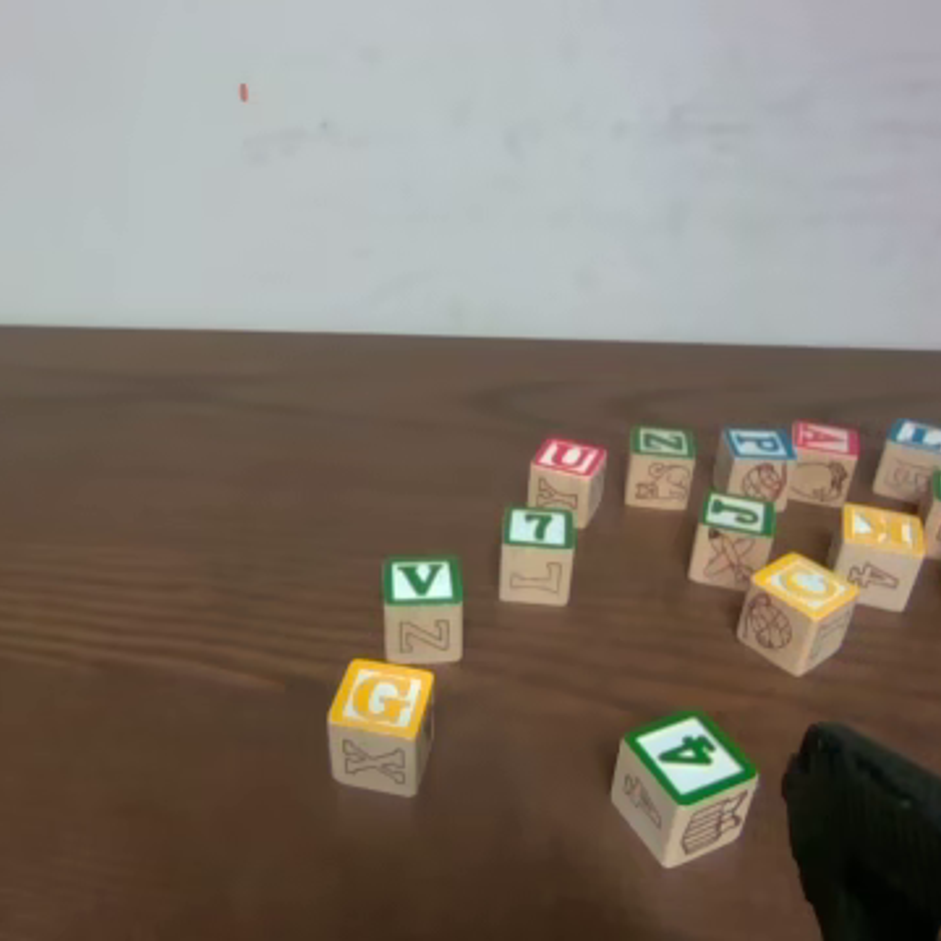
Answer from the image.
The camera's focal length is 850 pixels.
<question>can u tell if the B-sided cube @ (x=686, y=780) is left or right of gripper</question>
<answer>right</answer>
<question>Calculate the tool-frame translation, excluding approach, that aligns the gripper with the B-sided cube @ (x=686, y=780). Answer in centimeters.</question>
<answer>right 9.4 cm, down 12.2 cm</answer>
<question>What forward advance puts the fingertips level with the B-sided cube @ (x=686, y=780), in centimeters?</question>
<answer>11.6 cm</answer>
